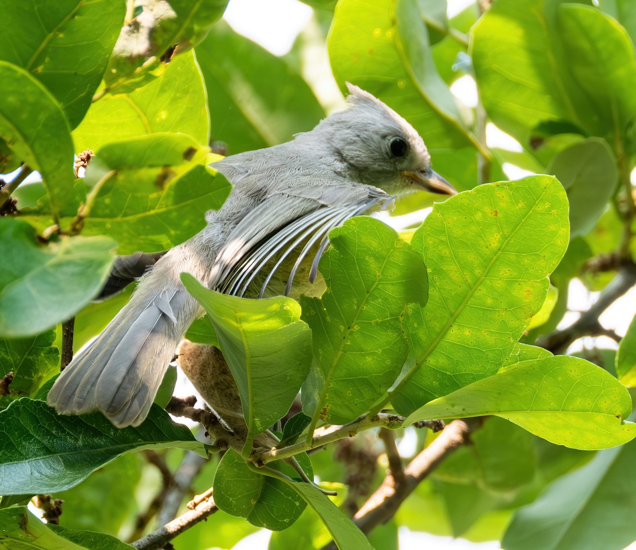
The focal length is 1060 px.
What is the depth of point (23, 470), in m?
0.240
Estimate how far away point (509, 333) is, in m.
0.244
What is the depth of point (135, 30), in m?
0.264
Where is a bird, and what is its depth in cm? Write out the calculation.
Position in the image: (250, 245)
Opposite edges: (53, 407), (400, 117)
Size in pixels = √((400 − 53)² + (407 − 117)²) = 452 px
Physical size ≈ 14.6 cm
Depth = focal length × physical size ÷ size in pixels = 1060 × 14.6 ÷ 452 = 34.2 cm
